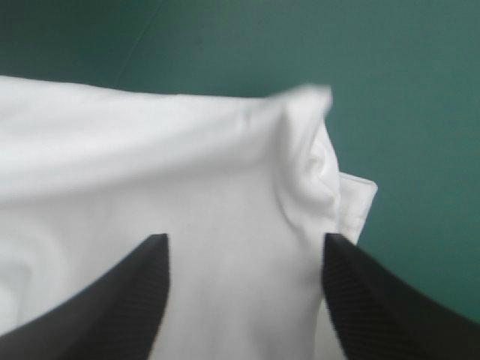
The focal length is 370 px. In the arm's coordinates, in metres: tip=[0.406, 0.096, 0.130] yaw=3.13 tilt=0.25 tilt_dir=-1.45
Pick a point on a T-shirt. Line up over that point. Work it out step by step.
T-shirt: at (151, 172)
Where the gripper would land: (245, 221)
Offset right in the image ≈ -0.042 m
Offset up in the image ≈ 0.023 m
Image right, in the arm's axes = (cos(yaw), sin(yaw)) = (cos(3.13), sin(3.13)) = (-1.000, 0.012)
Image up, in the arm's axes = (-sin(yaw), cos(yaw)) = (-0.012, -1.000)
Move = offset right × image right + offset up × image up = -0.042 × (-1.000, 0.012) + 0.023 × (-0.012, -1.000) = (0.042, -0.024) m
Target = tip + move = (0.406, 0.096) + (0.042, -0.024) = (0.448, 0.072) m
Distance to move = √(0.042² + (-0.024)²) = 0.048 m
Lined up to begin with (within 0.02 m)? 0.048 ≥ 0.02, so no
